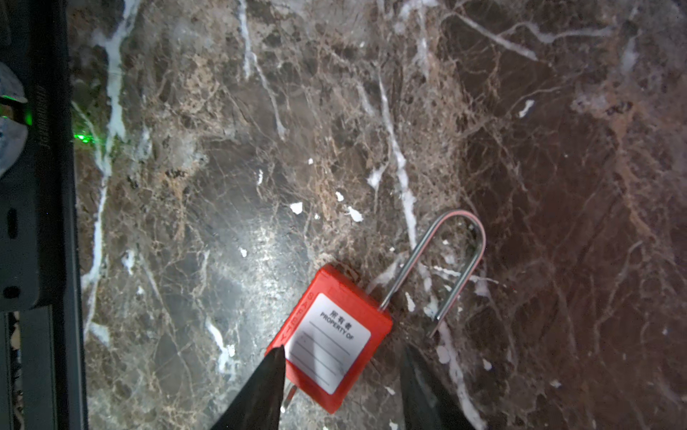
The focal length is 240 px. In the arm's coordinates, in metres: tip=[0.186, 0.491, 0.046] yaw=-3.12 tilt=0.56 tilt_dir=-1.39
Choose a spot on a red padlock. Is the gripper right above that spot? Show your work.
Red padlock: pixel (337, 326)
Going straight down, the gripper lands at: (340, 349)
Gap right in the image ≈ -0.001 m
Gap up in the image ≈ 0.010 m
Image right, in the arm's axes = (cos(yaw), sin(yaw)) = (cos(-3.12), sin(-3.12)) = (-1.000, -0.022)
Image up, in the arm's axes = (-sin(yaw), cos(yaw)) = (0.022, -1.000)
Move = gap right × image right + gap up × image up = -0.001 × (-1.000, -0.022) + 0.010 × (0.022, -1.000) = (0.001, -0.010) m
Target = tip + move = (0.186, 0.491) + (0.001, -0.010) = (0.187, 0.481) m
Length of the move = √(0.001² + (-0.010)²) = 0.010 m
Lined up (within 0.02 m)? 0.010 < 0.02, so yes
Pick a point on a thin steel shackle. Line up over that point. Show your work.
Thin steel shackle: pixel (456, 212)
Going straight down, the gripper lands at: (340, 349)
Gap right in the image ≈ 0.057 m
Gap up in the image ≈ 0.056 m
Image right, in the arm's axes = (cos(yaw), sin(yaw)) = (cos(-3.12), sin(-3.12)) = (-1.000, -0.022)
Image up, in the arm's axes = (-sin(yaw), cos(yaw)) = (0.022, -1.000)
Move = gap right × image right + gap up × image up = 0.057 × (-1.000, -0.022) + 0.056 × (0.022, -1.000) = (-0.056, -0.057) m
Target = tip + move = (0.186, 0.491) + (-0.056, -0.057) = (0.130, 0.434) m
Length of the move = √((-0.056)² + (-0.057)²) = 0.080 m
Already lined up (within 0.02 m)? 0.080 ≥ 0.02, so no
